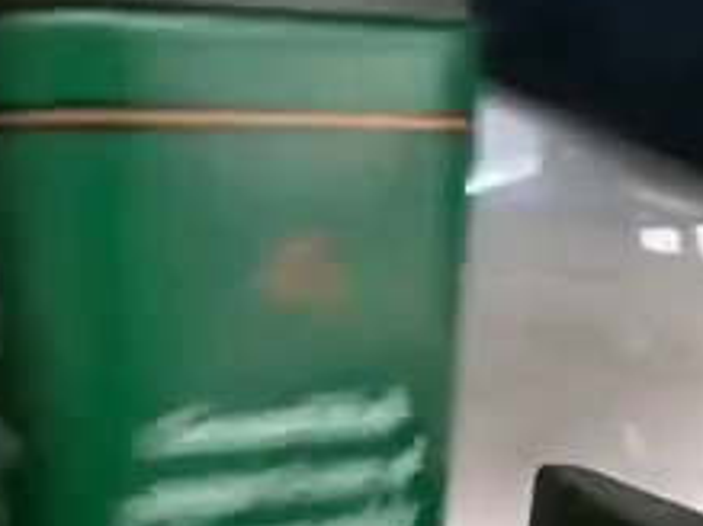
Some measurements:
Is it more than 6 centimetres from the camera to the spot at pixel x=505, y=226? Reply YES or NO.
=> YES
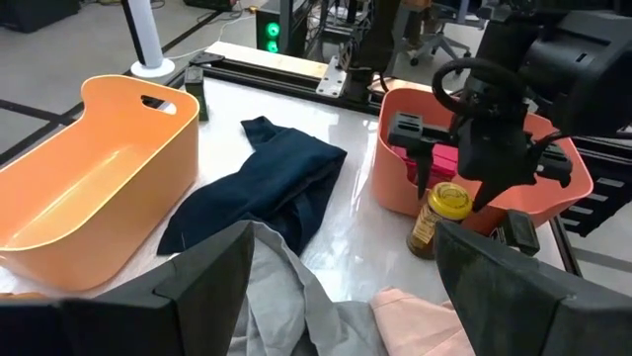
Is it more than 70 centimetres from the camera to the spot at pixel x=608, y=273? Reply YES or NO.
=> YES
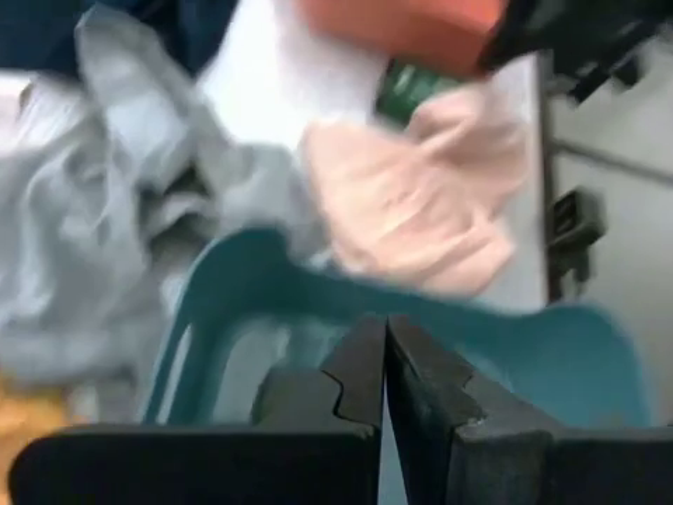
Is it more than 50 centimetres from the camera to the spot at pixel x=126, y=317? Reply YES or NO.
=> NO
